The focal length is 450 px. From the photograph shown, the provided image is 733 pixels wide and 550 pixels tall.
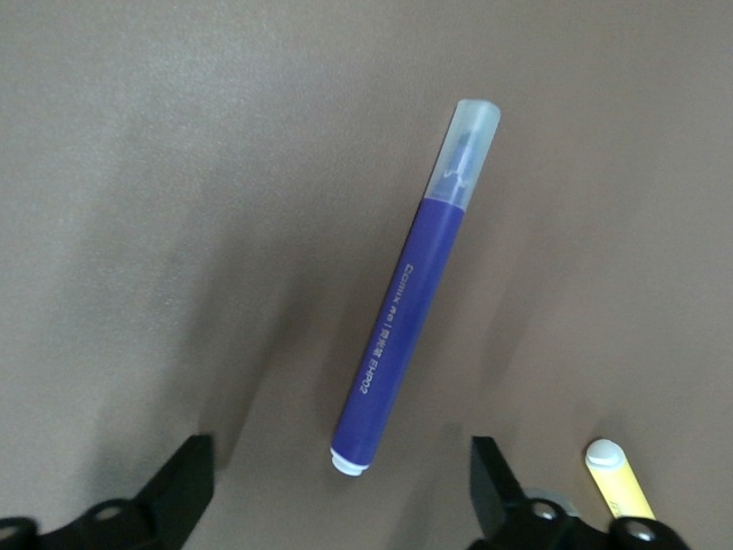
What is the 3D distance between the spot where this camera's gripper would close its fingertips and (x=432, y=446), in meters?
0.034

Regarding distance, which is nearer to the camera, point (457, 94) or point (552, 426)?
point (457, 94)

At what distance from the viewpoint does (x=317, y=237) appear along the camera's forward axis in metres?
0.147

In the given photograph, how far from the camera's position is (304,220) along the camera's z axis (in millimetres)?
145

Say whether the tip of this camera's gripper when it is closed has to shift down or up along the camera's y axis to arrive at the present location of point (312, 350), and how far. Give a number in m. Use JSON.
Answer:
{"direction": "up", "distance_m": 0.038}

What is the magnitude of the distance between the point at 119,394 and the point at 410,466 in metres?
0.104

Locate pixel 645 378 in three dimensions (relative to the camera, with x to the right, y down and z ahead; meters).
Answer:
(0.120, 0.043, 0.193)

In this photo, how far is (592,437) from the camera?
189 millimetres

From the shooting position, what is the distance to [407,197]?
15.4cm

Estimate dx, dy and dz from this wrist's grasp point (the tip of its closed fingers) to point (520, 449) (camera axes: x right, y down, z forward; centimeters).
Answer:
(7.2, 0.7, 1.6)

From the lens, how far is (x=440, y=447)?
0.170 metres

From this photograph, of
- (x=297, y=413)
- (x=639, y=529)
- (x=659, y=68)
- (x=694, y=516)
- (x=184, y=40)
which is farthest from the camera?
(x=694, y=516)

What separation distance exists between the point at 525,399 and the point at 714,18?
0.170m

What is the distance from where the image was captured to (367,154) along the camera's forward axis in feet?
0.485

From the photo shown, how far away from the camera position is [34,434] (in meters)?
0.133

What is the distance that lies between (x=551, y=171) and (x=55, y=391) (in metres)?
0.183

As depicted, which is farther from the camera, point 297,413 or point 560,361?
point 560,361

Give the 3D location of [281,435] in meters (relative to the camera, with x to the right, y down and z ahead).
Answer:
(-0.031, 0.054, 0.153)

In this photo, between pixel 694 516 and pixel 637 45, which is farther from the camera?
pixel 694 516

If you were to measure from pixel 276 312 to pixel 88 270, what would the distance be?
0.057 meters

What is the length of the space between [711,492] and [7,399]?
292 millimetres

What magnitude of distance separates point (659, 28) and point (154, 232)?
0.200m

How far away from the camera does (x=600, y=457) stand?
0.182 metres

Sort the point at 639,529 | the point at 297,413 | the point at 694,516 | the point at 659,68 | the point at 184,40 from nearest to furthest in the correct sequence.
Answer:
the point at 639,529
the point at 184,40
the point at 297,413
the point at 659,68
the point at 694,516

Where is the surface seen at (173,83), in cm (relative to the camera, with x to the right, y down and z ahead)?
(-5.8, -5.8, 13.0)

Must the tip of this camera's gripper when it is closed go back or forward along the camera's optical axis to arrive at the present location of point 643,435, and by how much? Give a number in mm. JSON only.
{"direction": "forward", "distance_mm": 32}

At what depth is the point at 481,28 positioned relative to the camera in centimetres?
15.3
